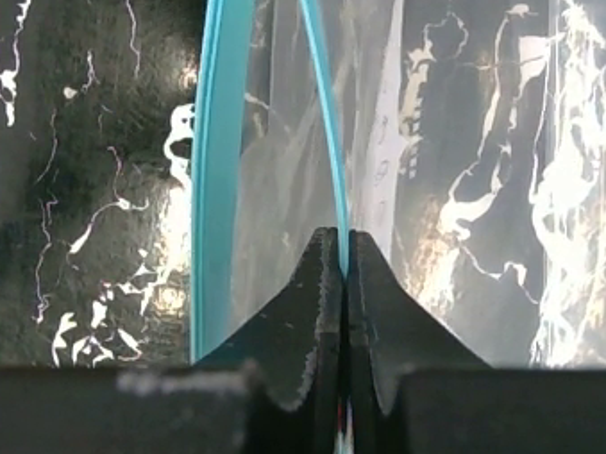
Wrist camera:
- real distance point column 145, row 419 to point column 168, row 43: 30 cm
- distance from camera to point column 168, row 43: 31 cm
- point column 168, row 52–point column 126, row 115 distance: 4 cm
